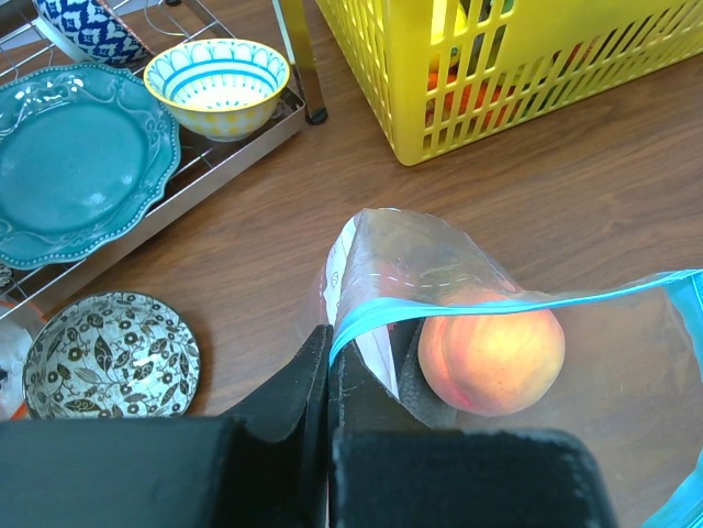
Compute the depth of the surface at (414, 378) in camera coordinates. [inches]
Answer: 10.8 inches.
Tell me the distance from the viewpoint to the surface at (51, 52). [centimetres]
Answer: 43.9 centimetres.
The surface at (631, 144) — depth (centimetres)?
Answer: 41.0 centimetres.
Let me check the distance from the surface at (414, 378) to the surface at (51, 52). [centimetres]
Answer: 48.9 centimetres.
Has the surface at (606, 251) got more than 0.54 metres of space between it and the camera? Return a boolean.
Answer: False
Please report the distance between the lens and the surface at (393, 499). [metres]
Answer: 0.031 metres.
